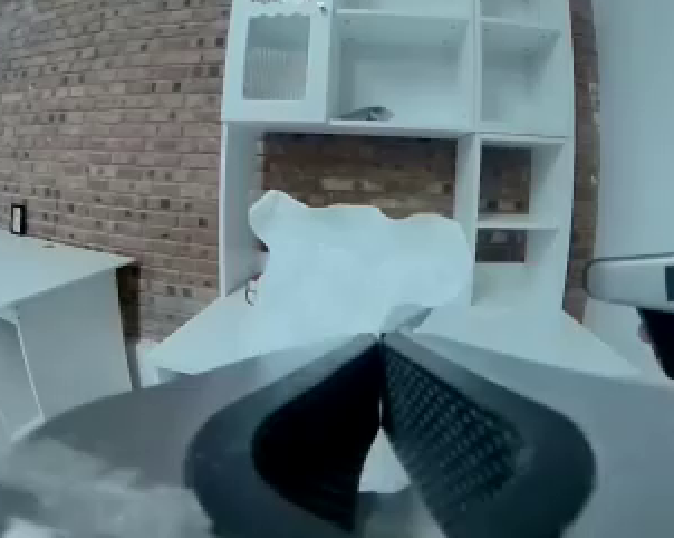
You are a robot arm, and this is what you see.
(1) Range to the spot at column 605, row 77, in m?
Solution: 0.857 m
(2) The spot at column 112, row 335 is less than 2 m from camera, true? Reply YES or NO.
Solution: YES
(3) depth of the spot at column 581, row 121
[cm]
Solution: 96.0 cm
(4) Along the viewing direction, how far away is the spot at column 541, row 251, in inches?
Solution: 37.5 in
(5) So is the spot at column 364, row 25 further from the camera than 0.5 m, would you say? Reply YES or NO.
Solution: YES
